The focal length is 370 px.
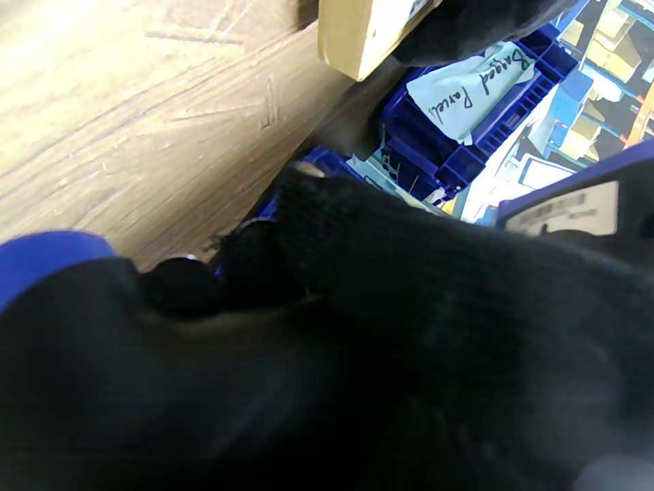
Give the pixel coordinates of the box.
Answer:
(356, 33)

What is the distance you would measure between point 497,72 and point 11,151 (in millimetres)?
459

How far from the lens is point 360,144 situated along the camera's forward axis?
51.7cm

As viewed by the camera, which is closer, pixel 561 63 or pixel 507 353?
pixel 507 353

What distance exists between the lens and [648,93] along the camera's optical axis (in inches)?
34.20

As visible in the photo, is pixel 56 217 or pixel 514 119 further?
pixel 514 119

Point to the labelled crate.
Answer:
(458, 129)

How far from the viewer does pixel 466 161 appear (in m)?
0.42

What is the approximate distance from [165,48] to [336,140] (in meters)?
0.28

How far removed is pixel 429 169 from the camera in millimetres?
426

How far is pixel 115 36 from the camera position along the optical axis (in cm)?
12.3

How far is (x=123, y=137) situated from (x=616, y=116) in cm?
103.3

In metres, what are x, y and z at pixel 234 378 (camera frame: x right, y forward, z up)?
(-0.016, 0.065, -0.023)

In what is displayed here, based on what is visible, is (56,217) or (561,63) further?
(561,63)

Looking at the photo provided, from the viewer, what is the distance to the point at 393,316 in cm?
7.0

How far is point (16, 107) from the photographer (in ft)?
0.37

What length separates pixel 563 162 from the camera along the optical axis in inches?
30.03

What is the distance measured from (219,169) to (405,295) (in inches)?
8.19

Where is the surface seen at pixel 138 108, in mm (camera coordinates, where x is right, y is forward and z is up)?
(-79, 155, 58)
